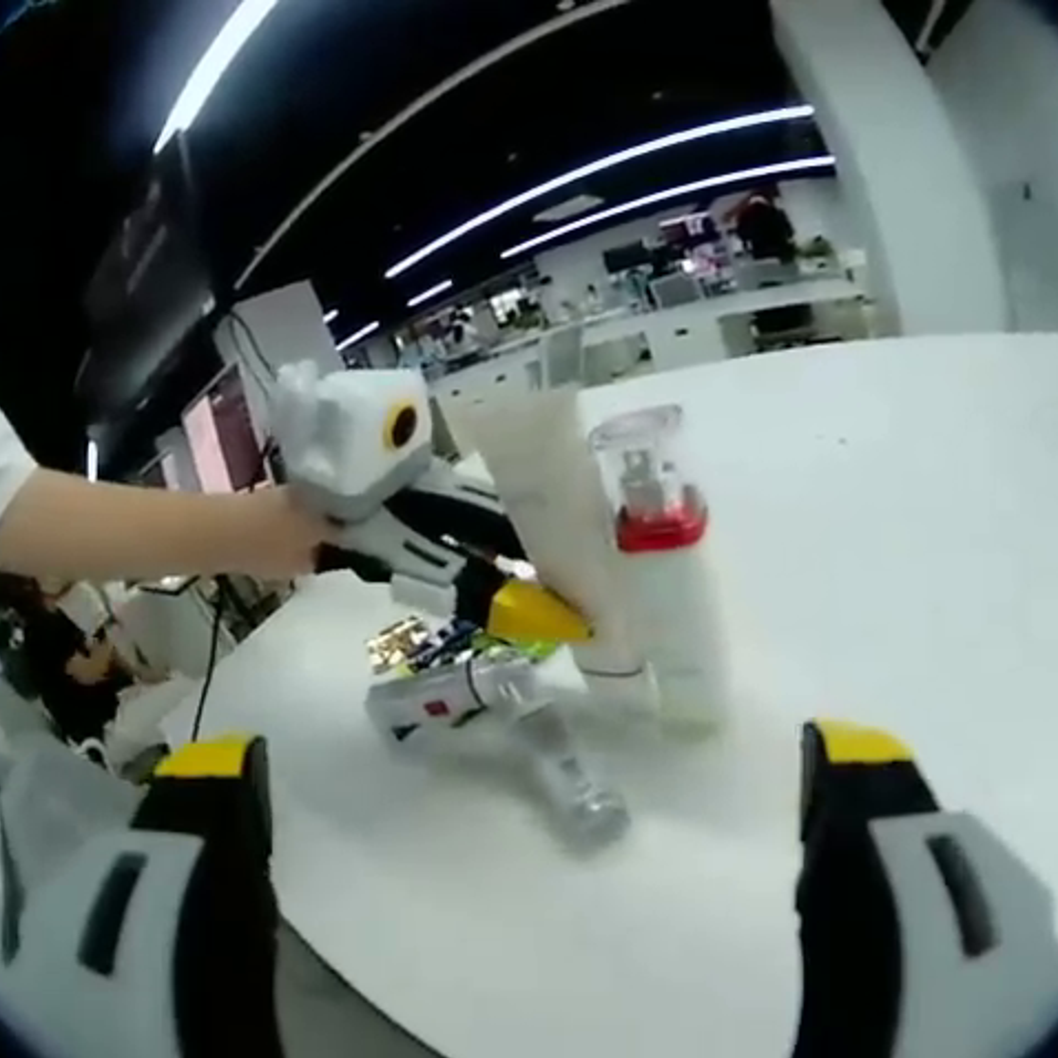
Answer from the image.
required jaw opening for the bottle at 662,514 (centimeters) = 3.7
the bottle at 662,514 depth estimate (centimeters) = 17.8
